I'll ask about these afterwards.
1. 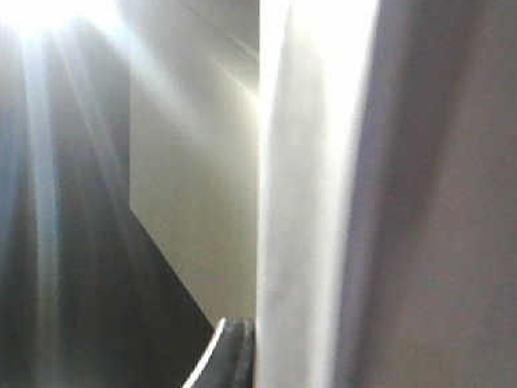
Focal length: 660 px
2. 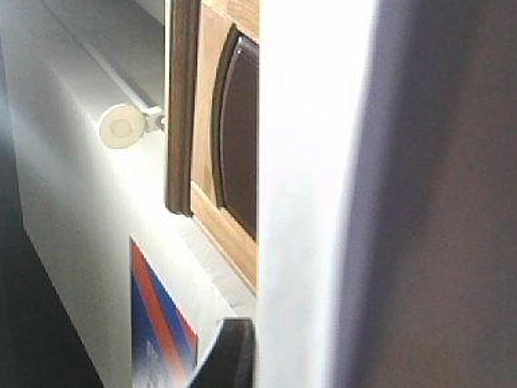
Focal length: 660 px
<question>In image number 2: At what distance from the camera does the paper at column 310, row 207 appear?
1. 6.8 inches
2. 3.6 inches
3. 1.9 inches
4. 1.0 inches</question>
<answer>2. 3.6 inches</answer>
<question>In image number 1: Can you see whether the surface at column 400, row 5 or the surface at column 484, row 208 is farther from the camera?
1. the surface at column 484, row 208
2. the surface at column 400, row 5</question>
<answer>1. the surface at column 484, row 208</answer>
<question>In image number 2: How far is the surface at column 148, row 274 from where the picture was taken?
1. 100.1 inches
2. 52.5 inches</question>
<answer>2. 52.5 inches</answer>
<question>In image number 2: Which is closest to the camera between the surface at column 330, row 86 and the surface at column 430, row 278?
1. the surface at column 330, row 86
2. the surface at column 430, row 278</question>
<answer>1. the surface at column 330, row 86</answer>
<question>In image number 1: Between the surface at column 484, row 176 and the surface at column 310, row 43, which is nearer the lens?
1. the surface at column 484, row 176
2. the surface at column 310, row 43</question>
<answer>2. the surface at column 310, row 43</answer>
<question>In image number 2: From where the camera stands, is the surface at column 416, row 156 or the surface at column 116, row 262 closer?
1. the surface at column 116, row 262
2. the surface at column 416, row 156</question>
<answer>2. the surface at column 416, row 156</answer>
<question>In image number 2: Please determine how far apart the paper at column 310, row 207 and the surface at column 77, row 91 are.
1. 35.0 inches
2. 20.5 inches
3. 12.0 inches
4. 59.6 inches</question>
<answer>4. 59.6 inches</answer>
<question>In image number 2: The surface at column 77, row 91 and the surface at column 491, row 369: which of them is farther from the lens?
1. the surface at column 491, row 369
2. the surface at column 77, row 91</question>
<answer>2. the surface at column 77, row 91</answer>
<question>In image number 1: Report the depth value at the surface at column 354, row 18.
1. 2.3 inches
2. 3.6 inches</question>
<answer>2. 3.6 inches</answer>
